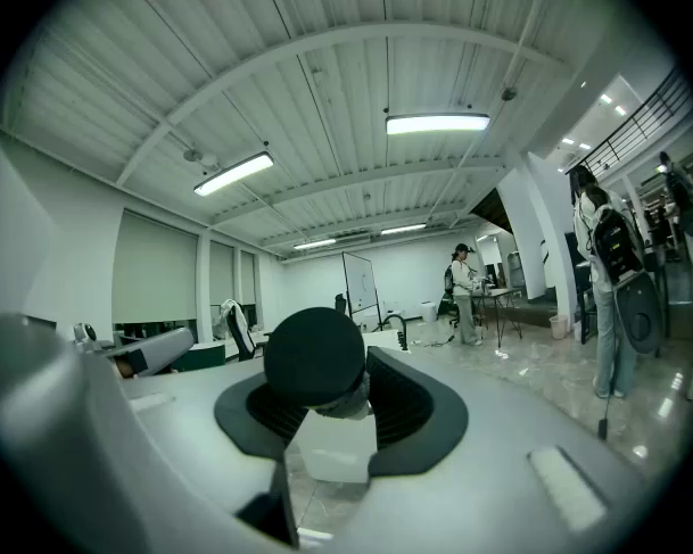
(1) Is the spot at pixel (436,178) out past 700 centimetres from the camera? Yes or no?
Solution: no
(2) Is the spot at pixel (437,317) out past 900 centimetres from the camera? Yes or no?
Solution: no
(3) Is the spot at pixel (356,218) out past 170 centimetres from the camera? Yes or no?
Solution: yes
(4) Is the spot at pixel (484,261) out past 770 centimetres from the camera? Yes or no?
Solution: no
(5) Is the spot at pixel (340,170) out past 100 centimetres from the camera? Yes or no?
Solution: yes
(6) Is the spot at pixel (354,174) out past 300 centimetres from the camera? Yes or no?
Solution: no
